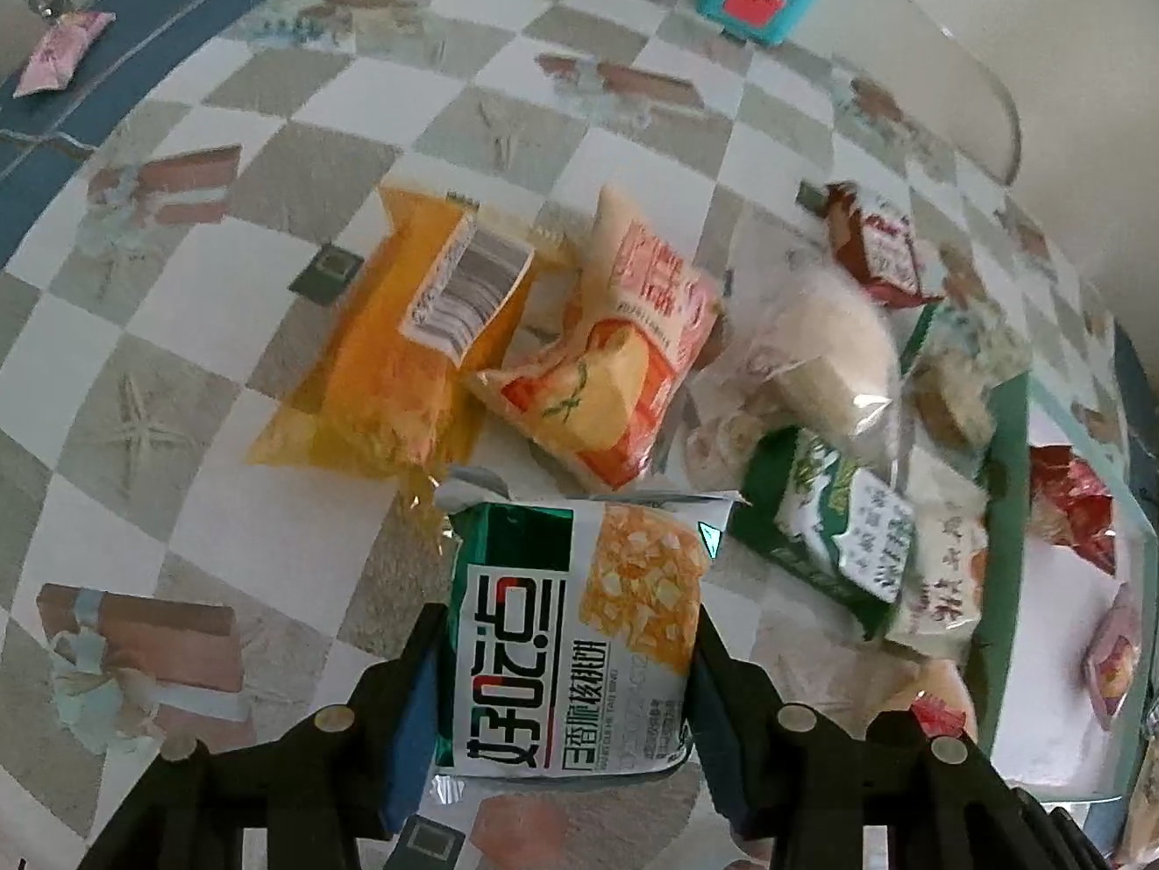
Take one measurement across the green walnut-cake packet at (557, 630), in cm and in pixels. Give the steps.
True size ≈ 4.7 cm
Endpoints: (449, 619), (691, 645)
Size in pixels = √((691 - 449)² + (645 - 619)²) = 243 px
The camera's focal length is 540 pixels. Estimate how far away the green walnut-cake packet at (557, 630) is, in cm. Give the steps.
Distance from the camera = focal length × true size / size in pixels = 540 × 4.7 / 243 = 10.4 cm
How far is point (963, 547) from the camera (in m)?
0.189
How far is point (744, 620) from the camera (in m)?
0.180
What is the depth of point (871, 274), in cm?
20.7
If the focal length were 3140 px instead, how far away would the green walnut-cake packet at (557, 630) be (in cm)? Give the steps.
Distance from the camera = focal length × true size / size in pixels = 3140 × 4.7 / 243 = 60.7 cm
